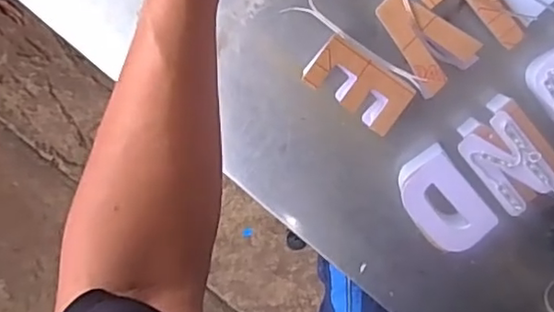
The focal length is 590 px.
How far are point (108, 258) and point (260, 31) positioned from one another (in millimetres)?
251

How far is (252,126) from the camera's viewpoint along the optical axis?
543mm

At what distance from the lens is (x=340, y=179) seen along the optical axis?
1.810 feet

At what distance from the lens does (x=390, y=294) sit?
56.2cm

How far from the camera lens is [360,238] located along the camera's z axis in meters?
0.559

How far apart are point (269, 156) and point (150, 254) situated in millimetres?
205

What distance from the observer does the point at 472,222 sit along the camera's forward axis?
49.2cm

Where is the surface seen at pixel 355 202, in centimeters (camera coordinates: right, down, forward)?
(7.5, 4.4, 55.5)

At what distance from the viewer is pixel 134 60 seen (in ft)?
1.266

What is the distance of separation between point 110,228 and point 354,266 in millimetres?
271

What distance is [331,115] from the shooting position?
0.539 m

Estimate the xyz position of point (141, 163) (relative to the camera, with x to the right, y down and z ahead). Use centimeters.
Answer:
(-7.5, 0.3, 36.4)

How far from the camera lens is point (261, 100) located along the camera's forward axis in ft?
1.768

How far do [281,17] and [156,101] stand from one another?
19.1cm

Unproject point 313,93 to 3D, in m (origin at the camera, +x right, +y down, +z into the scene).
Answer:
(0.034, -0.057, 0.537)

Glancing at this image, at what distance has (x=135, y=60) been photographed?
38.6 cm
